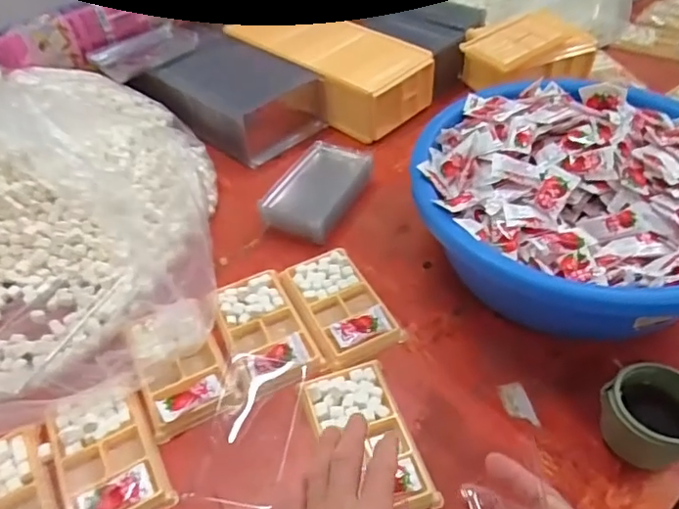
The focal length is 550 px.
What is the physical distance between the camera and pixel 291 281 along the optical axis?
22.83 inches

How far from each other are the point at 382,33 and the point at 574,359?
0.550 m

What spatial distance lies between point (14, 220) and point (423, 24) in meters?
0.610

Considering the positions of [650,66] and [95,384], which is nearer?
[95,384]

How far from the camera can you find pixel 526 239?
487 mm

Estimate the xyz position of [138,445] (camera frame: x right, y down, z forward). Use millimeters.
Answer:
(-170, 161, 464)

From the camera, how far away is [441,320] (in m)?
0.543

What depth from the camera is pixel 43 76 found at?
735 millimetres

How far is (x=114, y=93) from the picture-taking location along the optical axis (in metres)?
0.758

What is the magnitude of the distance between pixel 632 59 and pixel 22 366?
928 millimetres

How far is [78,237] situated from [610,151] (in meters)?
0.553

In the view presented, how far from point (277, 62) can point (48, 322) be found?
46.7 cm

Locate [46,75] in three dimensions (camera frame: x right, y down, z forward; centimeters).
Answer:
(-39.2, -23.9, 73.7)

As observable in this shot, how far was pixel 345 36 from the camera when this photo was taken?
822 mm

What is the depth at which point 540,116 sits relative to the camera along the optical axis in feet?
1.781

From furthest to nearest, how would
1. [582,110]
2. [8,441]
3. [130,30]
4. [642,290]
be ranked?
[130,30] → [582,110] → [8,441] → [642,290]

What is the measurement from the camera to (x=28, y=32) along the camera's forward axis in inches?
28.99

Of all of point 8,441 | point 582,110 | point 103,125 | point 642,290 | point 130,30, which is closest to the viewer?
point 642,290

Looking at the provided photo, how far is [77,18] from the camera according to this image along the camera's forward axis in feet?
2.540

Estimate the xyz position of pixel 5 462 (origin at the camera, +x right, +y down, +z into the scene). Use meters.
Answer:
(-0.278, 0.173, 0.458)

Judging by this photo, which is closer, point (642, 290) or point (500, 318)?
point (642, 290)

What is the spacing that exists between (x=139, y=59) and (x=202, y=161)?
22.4 centimetres

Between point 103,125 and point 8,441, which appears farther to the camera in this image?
point 103,125
